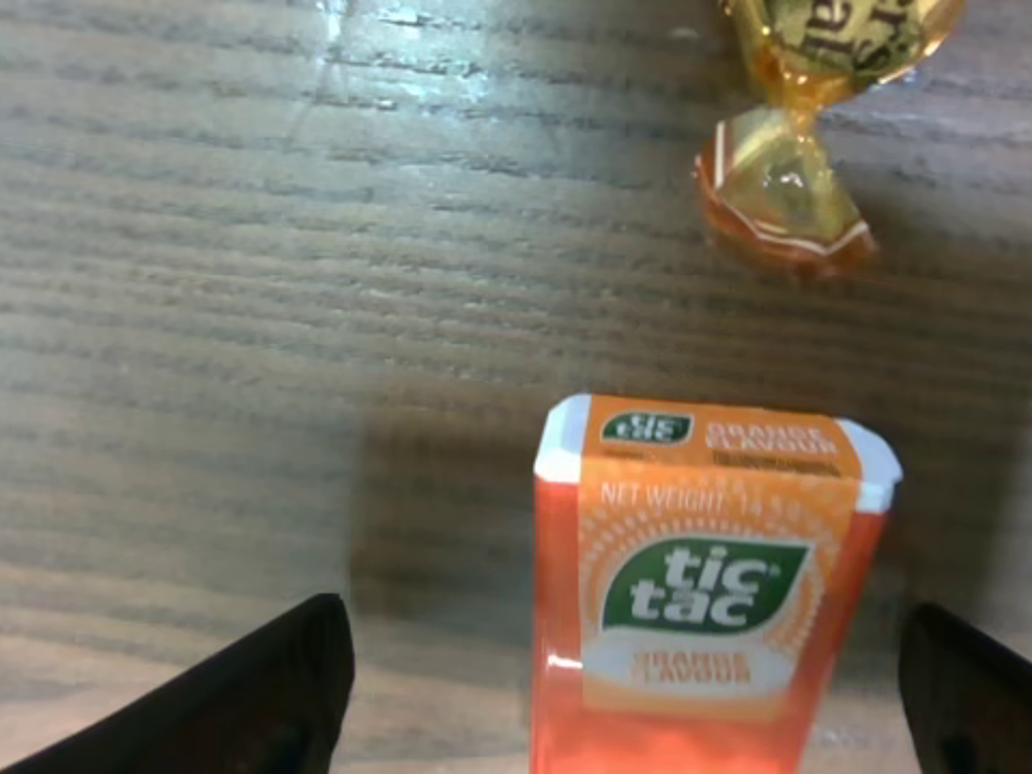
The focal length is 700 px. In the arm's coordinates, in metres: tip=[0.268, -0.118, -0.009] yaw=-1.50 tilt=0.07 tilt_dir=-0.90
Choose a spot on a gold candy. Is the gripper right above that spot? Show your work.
Gold candy: at (824, 46)
Where the gripper would land: (612, 646)
Offset right in the image ≈ 0.019 m
Offset up in the image ≈ 0.075 m
Image right, in the arm's axes = (cos(yaw), sin(yaw)) = (cos(-1.50), sin(-1.50)) = (0.071, -0.997)
Image up, in the arm's axes = (-sin(yaw), cos(yaw)) = (0.997, 0.071)
Move = offset right × image right + offset up × image up = 0.019 × (0.071, -0.997) + 0.075 × (0.997, 0.071) = (0.076, -0.014) m
Target = tip + move = (0.268, -0.118) + (0.076, -0.014) = (0.344, -0.132) m
Distance to move = √(0.076² + (-0.014)²) = 0.077 m
Lined up (within 0.02 m)? 0.077 ≥ 0.02, so no
